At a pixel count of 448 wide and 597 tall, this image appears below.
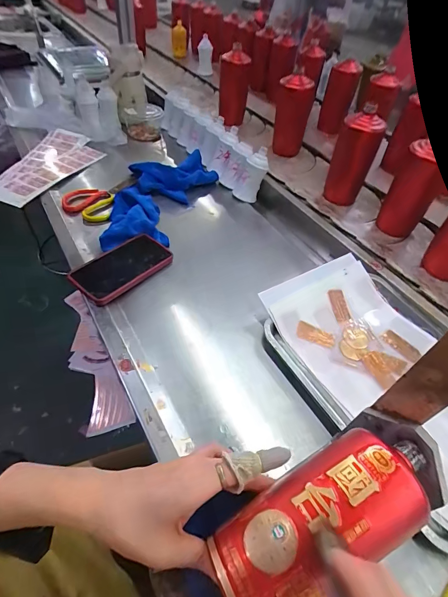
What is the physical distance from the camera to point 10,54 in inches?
44.27

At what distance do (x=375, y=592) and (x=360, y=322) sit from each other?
15.92 inches

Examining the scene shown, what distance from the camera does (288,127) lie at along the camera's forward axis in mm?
885

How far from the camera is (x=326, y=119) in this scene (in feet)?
3.497

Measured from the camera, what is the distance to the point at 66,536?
369mm

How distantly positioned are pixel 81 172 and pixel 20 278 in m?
1.083

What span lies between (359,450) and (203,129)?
0.833 m

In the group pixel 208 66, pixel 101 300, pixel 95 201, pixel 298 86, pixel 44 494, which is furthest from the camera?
pixel 208 66

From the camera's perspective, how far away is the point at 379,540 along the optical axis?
0.831ft

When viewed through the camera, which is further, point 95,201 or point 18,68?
point 18,68

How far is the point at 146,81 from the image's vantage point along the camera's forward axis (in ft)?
3.561

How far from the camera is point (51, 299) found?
139.9 centimetres

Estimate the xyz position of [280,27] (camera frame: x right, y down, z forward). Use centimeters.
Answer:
(24.9, -119.9, 145.3)

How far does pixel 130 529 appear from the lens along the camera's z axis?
25.5cm

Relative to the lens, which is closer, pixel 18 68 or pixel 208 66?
pixel 18 68

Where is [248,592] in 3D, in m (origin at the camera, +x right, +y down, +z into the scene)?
(0.017, 0.202, 0.226)

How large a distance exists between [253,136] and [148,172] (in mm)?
494

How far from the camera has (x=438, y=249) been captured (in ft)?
1.999

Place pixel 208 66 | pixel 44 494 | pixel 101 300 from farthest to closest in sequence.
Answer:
pixel 208 66 > pixel 101 300 > pixel 44 494

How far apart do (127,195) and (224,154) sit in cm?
28.4

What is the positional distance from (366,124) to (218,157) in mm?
355

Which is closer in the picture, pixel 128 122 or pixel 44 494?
pixel 44 494

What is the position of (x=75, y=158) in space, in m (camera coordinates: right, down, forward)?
(-0.375, -0.355, 0.833)
